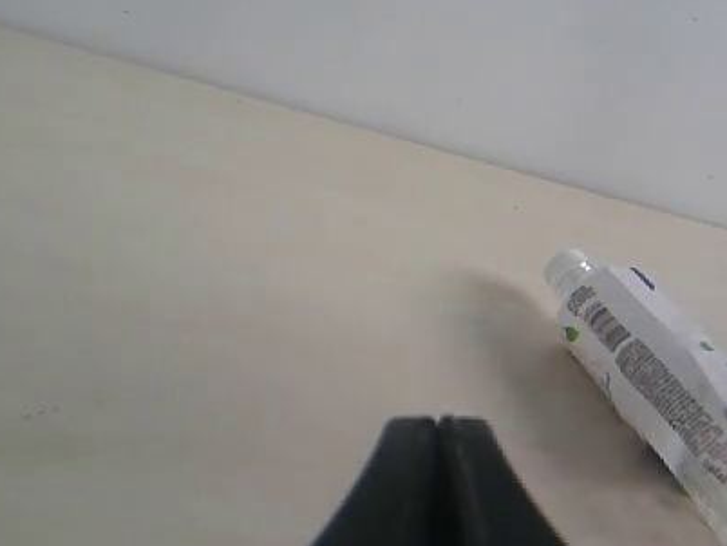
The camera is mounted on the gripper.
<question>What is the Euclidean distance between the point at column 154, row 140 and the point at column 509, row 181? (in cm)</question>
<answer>28.3 cm</answer>
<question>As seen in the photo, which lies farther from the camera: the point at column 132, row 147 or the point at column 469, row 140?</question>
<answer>The point at column 469, row 140</answer>
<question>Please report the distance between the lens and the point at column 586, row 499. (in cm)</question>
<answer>43.2 cm</answer>
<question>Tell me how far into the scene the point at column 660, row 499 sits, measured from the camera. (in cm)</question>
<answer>45.1 cm</answer>
